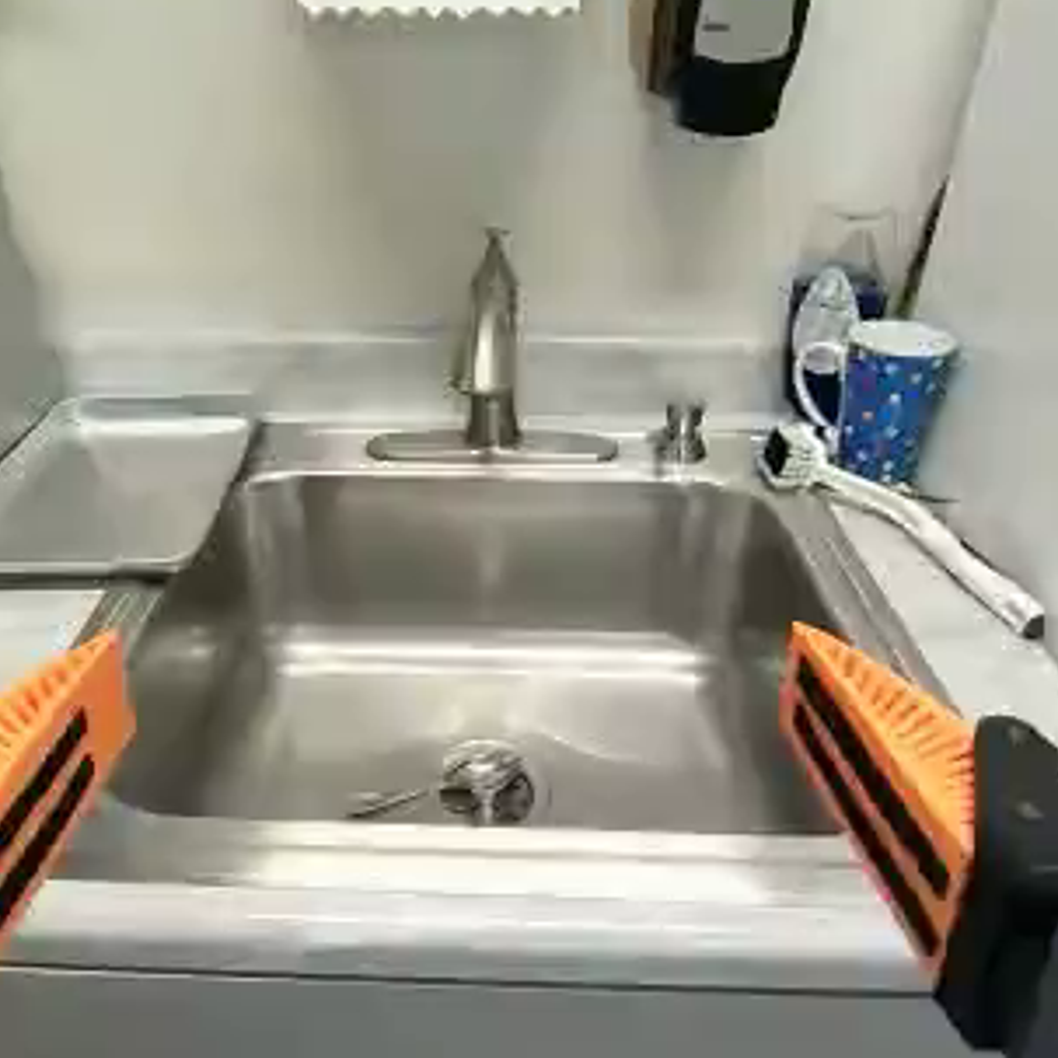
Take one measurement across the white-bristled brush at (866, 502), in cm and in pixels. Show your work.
True span ≈ 25.8 cm
Opposite edges: (768, 443), (1043, 609)
Apparent span = √((1043 − 768)² + (609 − 443)²) = 321 px
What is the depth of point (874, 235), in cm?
80.9
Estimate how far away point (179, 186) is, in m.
0.856
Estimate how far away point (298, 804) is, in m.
0.752
